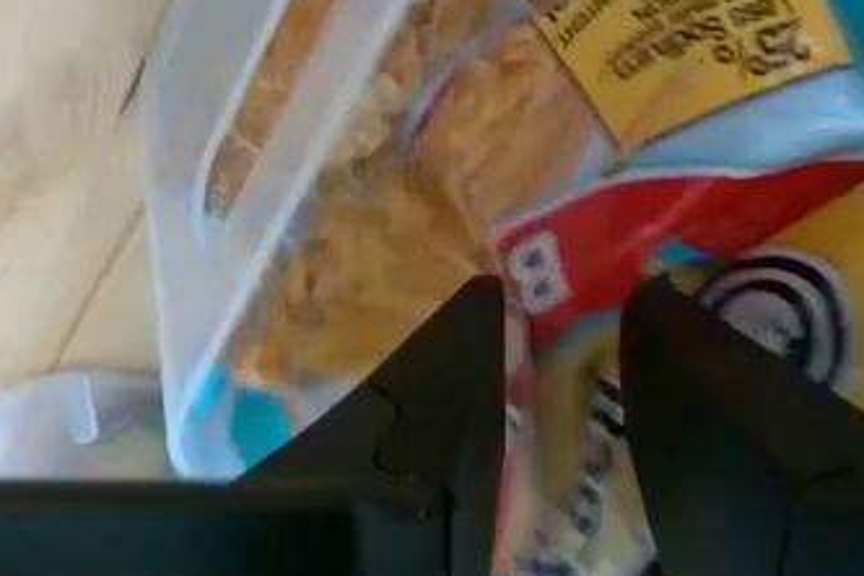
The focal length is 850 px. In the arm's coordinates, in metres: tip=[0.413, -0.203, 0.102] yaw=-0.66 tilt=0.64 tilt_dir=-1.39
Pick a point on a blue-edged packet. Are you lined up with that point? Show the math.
Blue-edged packet: pixel (787, 323)
Spot straight below the gripper: (570, 313)
Gap right in the picture ≈ 0.021 m
Gap up in the picture ≈ 0.005 m
Picture right, in the arm's axes = (cos(yaw), sin(yaw)) = (cos(-0.66), sin(-0.66)) = (0.790, -0.613)
Picture up, in the arm's axes = (-sin(yaw), cos(yaw)) = (0.613, 0.790)
Move = gap right * picture right + gap up * picture up = 0.021 * (0.790, -0.613) + 0.005 * (0.613, 0.790) = (0.020, -0.009) m
Target = tip + move = (0.413, -0.203) + (0.020, -0.009) = (0.433, -0.212) m
Length of the move = sqrt(0.020^2 + (-0.009)^2) = 0.022 m
Lined up (within 0.02 m)? 0.022 >= 0.02, so no
